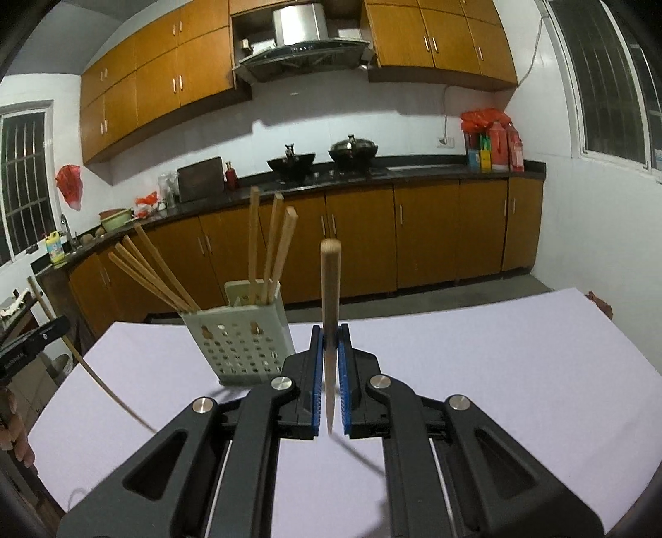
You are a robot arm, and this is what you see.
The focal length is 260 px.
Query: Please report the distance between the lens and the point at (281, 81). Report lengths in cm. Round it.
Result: 153 cm
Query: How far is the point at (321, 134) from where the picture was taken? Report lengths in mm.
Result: 1718 mm
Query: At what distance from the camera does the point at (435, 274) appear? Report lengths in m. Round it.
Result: 1.58 m
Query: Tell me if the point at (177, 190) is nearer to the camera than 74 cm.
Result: no
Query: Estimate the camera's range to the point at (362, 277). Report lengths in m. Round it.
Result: 1.58 m
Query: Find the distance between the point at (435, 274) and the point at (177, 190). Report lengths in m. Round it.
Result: 2.11 m
